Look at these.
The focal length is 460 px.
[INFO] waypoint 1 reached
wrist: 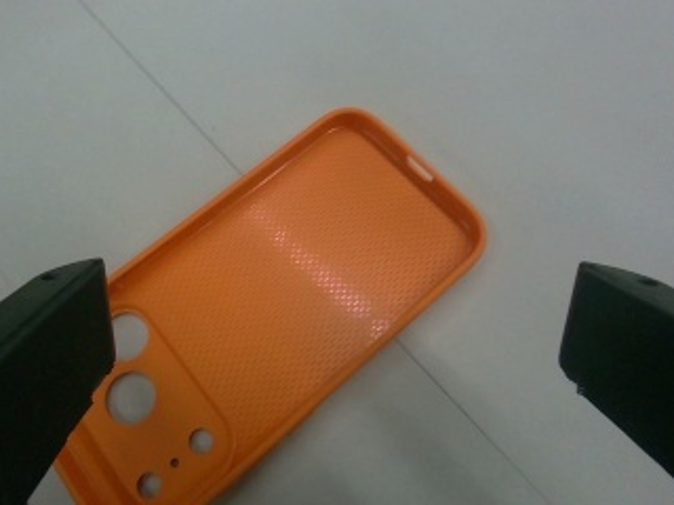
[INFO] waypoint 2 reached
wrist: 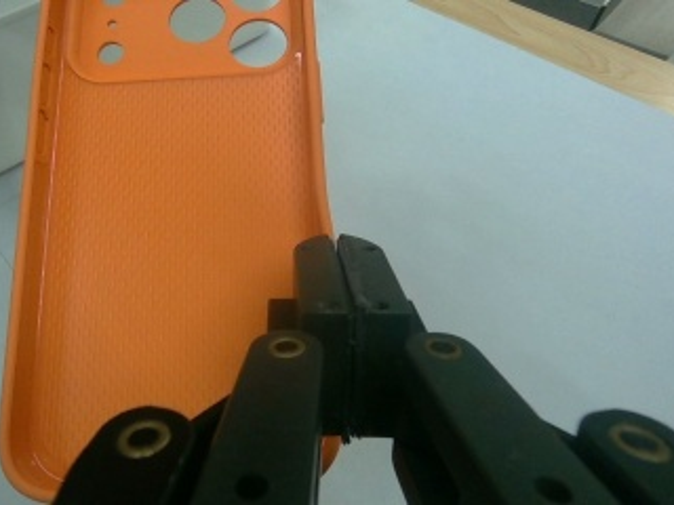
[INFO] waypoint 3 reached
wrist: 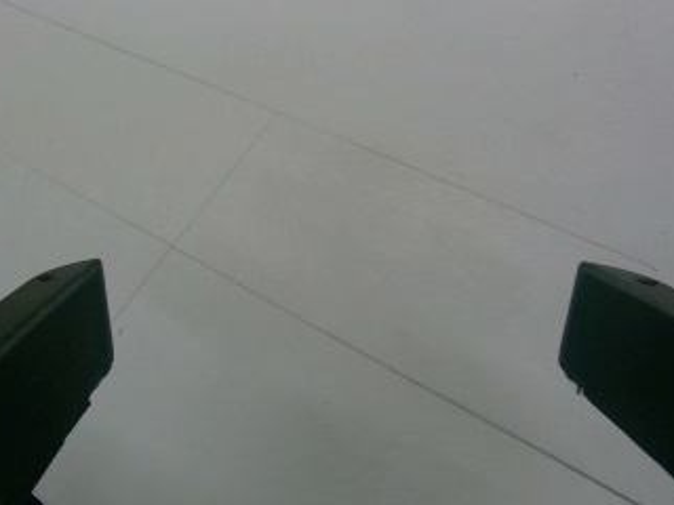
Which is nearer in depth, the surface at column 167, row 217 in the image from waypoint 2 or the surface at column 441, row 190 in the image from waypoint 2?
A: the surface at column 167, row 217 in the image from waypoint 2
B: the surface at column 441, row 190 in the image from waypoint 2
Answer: A
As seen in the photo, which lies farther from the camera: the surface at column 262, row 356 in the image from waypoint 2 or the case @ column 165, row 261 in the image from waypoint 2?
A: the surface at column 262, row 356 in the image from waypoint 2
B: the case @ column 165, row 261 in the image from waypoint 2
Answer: B
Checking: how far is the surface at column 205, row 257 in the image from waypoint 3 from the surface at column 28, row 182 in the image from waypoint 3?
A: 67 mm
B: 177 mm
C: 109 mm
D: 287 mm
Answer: C
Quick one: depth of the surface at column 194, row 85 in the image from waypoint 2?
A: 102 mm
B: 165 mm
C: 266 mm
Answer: B
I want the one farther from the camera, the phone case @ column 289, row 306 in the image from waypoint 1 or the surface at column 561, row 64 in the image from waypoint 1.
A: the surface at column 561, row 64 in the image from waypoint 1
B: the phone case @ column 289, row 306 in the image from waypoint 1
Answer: A
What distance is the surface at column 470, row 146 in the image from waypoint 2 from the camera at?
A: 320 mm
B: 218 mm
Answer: A
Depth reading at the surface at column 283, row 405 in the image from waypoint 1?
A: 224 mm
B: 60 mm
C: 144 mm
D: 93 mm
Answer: C
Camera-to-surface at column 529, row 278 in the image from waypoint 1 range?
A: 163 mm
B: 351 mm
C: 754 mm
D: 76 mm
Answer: A
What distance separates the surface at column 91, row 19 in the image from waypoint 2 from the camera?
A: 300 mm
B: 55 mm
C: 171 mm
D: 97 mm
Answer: C
